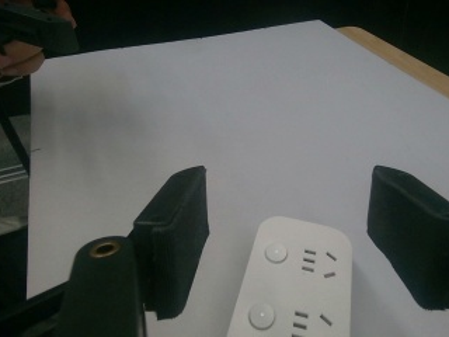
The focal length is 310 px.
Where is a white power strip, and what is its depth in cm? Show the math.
Location: (295, 296)
Edge pixels: (244, 277), (351, 277)
Size in the image = 351 - 244 = 107 px
Real size: about 6.8 cm
Distance from the camera = focal length * real size / size in the image = 310 * 6.8 / 107 = 19.7 cm
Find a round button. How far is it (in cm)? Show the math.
Location: (261, 313)
Edge pixels: (249, 316), (274, 316)
Size in the image = 274 - 249 = 25 px
Real size: about 1.4 cm
Distance from the camera = focal length * real size / size in the image = 310 * 1.4 / 25 = 17.4 cm
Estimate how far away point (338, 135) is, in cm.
35.4
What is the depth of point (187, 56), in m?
0.472
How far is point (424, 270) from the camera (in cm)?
7.4
